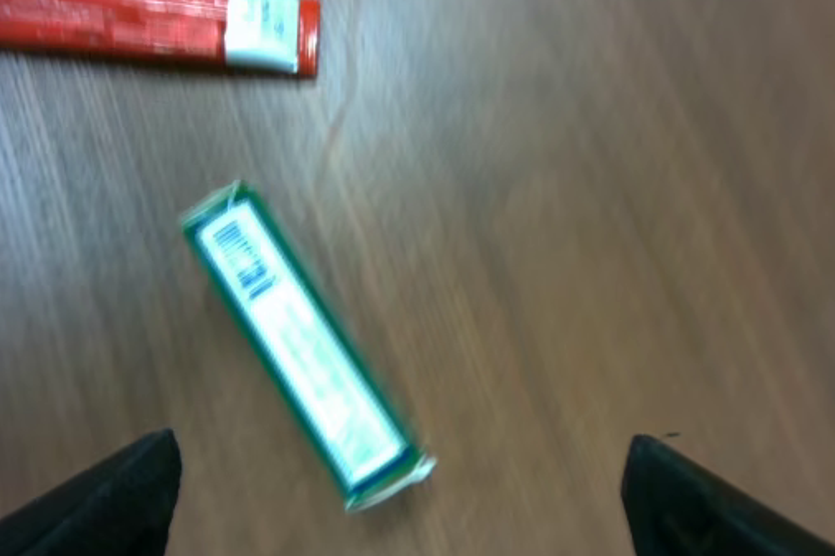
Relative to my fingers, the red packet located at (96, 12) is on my left.
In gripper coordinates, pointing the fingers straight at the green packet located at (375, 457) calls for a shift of 0.7 cm to the left and 3.5 cm down.
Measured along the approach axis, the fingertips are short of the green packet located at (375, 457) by 3.7 cm.
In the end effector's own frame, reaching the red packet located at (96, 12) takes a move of 10.5 cm to the left, 7.4 cm up and 12.8 cm forward.
